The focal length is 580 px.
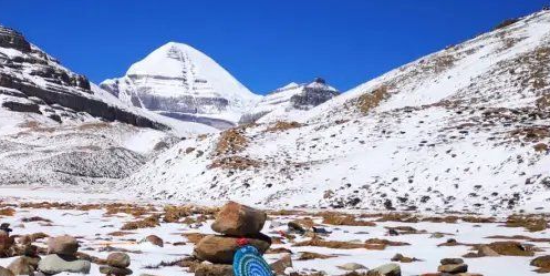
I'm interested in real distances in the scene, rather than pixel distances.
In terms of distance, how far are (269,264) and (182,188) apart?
2703 centimetres

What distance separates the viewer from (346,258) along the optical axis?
12.4 m

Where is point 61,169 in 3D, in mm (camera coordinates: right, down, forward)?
(-26421, 3823, 68071)

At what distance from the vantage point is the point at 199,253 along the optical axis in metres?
9.41

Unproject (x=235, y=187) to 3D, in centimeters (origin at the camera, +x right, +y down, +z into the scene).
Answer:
(-242, 290, 3360)

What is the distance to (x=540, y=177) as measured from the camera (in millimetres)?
26403

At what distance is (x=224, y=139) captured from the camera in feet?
133

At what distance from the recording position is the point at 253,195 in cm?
3206

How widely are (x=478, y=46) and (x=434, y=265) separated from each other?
2346 inches

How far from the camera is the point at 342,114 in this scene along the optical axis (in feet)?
172

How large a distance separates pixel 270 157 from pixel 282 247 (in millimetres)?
23193

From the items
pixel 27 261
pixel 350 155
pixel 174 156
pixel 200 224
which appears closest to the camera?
pixel 27 261

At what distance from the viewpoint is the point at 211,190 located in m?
34.3

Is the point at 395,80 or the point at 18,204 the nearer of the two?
the point at 18,204

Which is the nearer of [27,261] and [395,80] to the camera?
[27,261]

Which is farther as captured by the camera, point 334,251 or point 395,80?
point 395,80

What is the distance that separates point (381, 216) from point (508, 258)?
10.4 metres

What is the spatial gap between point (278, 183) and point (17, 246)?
2219cm

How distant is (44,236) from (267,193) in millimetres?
19198

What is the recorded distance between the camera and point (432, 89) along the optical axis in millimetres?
55840

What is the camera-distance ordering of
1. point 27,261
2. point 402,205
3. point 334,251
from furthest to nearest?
point 402,205
point 334,251
point 27,261

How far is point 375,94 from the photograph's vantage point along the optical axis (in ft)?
197

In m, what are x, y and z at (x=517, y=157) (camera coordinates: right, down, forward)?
(10.61, 0.95, 28.60)
